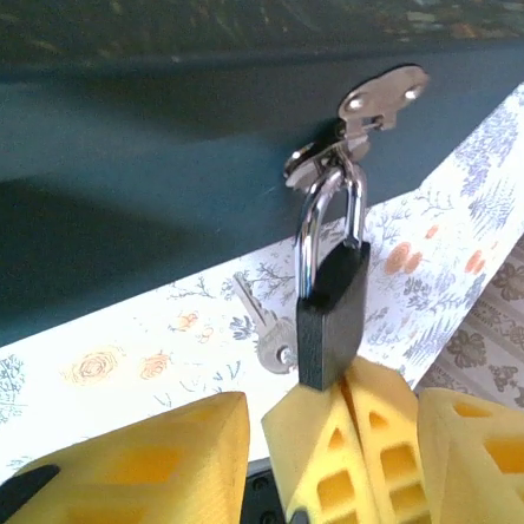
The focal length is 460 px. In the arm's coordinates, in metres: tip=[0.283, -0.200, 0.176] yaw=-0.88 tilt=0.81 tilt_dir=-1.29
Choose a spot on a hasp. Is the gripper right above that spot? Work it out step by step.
Hasp: at (368, 105)
Where the gripper would land: (43, 133)
Gap right in the image ~ 0.032 m
Gap up in the image ~ 0.047 m
Image right, in the arm's axes = (cos(yaw), sin(yaw)) = (cos(-0.88), sin(-0.88)) = (0.637, -0.771)
Image up, in the arm's axes = (-sin(yaw), cos(yaw)) = (0.771, 0.637)
Move = gap right * image right + gap up * image up = 0.032 * (0.637, -0.771) + 0.047 * (0.771, 0.637) = (0.057, 0.005) m
Goal = tip + move = (0.283, -0.200) + (0.057, 0.005) = (0.340, -0.195) m
Length of the move = sqrt(0.057**2 + 0.005**2) = 0.057 m
Lined up (within 0.02 m)? 0.057 >= 0.02, so no
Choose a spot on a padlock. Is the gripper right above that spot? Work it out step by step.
Padlock: at (332, 312)
Where the gripper would land: (43, 133)
Gap right in the image ~ 0.017 m
Gap up in the image ~ 0.002 m
Image right, in the arm's axes = (cos(yaw), sin(yaw)) = (cos(-0.88), sin(-0.88)) = (0.637, -0.771)
Image up, in the arm's axes = (-sin(yaw), cos(yaw)) = (0.771, 0.637)
Move = gap right * image right + gap up * image up = 0.017 * (0.637, -0.771) + 0.002 * (0.771, 0.637) = (0.012, -0.012) m
Goal = tip + move = (0.283, -0.200) + (0.012, -0.012) = (0.295, -0.212) m
Length of the move = sqrt(0.012**2 + (-0.012)**2) = 0.017 m
Lined up (within 0.02 m)? 0.017 < 0.02, so yes
